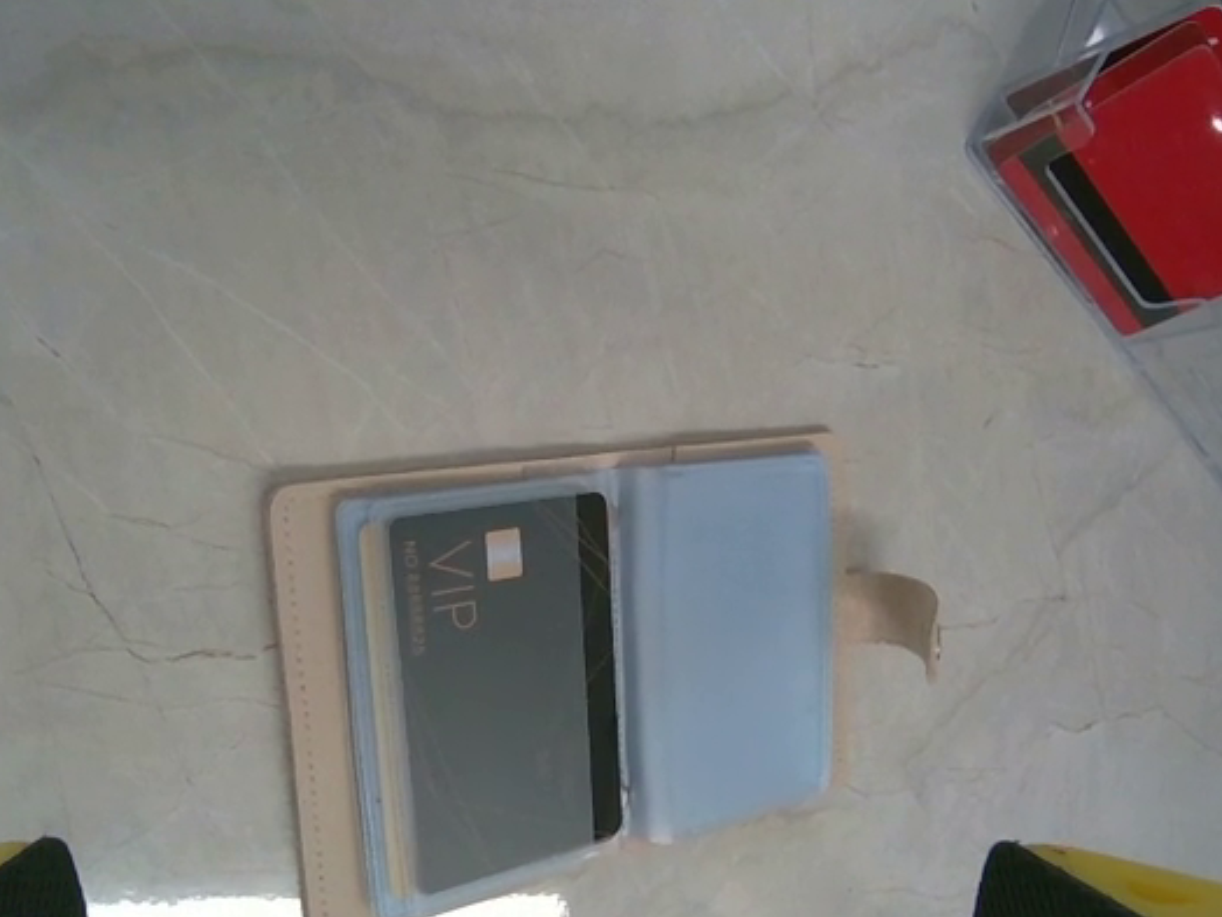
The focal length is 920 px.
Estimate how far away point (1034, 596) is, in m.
0.31
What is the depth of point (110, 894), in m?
0.18
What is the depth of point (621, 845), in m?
0.24
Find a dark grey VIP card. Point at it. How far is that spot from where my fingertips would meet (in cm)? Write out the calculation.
Where the fingertips would meet: pixel (528, 893), depth ~ 9.3 cm
Dark grey VIP card: pixel (504, 584), depth ~ 20.6 cm
Forward = object depth - fingertip depth = 20.6 - 9.3 = 11.3 cm
Right of the fingertips ~ -0.4 cm
Down from the fingertips ~ -2.7 cm
Distance = sqrt(forward**2 + right**2 + down**2) = sqrt(11.3**2 + (-0.4)**2 + (-2.7)**2) = 11.6 cm
